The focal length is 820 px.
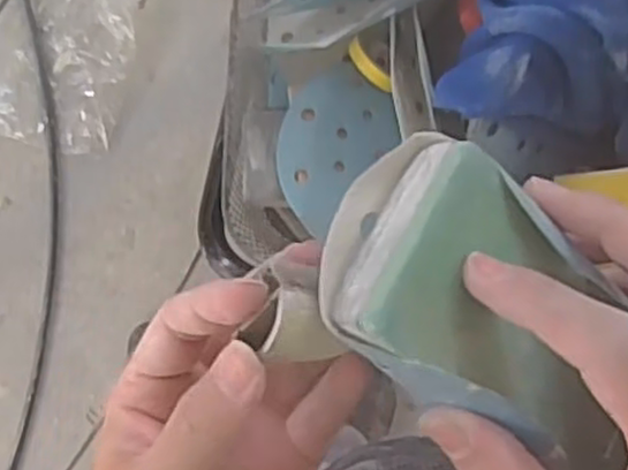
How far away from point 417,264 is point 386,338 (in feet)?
0.08

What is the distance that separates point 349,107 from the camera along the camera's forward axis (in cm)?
57.9

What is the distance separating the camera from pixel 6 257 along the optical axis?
1.33 metres

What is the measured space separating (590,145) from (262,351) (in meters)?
0.39

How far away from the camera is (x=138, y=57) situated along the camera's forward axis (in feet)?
4.42

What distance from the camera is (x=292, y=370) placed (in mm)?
311

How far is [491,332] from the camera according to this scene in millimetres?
269

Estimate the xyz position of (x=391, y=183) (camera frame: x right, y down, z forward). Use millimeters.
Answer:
(24, -17, 273)

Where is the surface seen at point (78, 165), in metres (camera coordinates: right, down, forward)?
(-0.394, -0.117, 1.329)

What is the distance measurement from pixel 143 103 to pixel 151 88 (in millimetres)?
29

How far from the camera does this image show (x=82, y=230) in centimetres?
134.4

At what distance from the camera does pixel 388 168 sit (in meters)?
0.27

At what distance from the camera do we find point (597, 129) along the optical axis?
22.38 inches

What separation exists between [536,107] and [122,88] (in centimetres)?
94.8

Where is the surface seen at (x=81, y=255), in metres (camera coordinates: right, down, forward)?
(-0.394, 0.034, 1.344)

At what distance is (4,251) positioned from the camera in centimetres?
132.8
